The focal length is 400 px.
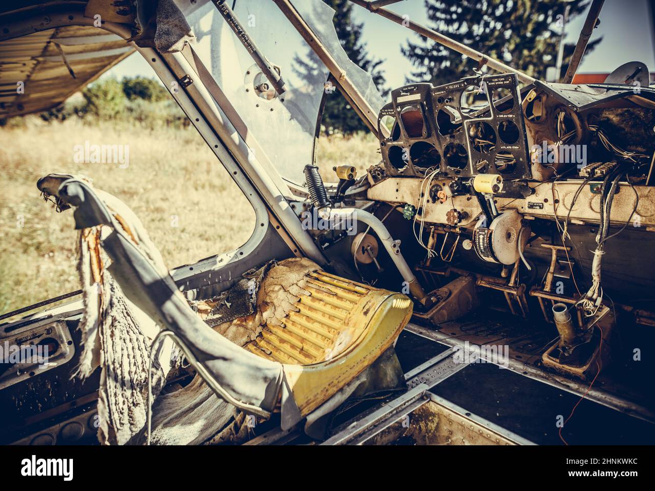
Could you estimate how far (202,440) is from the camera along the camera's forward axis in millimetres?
2048

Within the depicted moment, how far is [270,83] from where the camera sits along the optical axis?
9.70ft

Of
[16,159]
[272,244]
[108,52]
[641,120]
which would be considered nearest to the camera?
[641,120]

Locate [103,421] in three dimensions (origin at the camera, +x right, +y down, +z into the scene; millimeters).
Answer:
(-937, 735, 1683)

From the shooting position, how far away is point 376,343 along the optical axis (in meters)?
2.19

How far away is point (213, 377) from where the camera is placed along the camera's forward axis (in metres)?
1.74

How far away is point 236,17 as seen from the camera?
2618 millimetres

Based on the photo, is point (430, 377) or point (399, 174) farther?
point (399, 174)

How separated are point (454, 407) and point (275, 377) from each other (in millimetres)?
959

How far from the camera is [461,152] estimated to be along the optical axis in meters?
2.79

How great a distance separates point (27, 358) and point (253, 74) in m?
2.27

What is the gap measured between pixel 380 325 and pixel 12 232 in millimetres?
6229

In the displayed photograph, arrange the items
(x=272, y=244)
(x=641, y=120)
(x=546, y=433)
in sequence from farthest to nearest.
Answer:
(x=272, y=244) → (x=641, y=120) → (x=546, y=433)

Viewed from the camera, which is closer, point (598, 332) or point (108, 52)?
point (598, 332)

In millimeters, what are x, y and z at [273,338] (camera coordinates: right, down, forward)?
(-354, 608, 2636)

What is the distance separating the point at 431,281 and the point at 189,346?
229 cm

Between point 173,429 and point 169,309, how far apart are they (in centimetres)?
86

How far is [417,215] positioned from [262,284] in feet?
4.26

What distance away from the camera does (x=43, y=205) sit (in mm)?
6724

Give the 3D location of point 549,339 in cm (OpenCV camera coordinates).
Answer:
(152, 64, 275)

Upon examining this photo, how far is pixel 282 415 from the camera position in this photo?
6.21 feet

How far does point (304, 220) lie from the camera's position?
3.00 m
